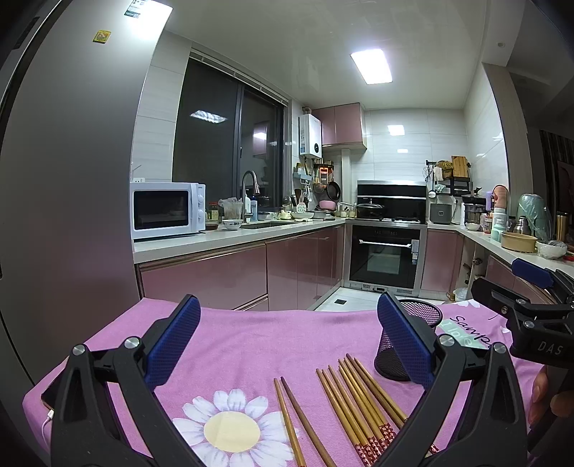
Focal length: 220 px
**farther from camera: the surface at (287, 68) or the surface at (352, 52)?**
surface at (287, 68)

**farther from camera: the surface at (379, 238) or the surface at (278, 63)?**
surface at (379, 238)

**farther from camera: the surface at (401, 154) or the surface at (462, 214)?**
surface at (401, 154)

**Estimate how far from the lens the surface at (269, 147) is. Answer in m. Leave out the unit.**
2.1

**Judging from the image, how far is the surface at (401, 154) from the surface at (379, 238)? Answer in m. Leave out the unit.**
1.1

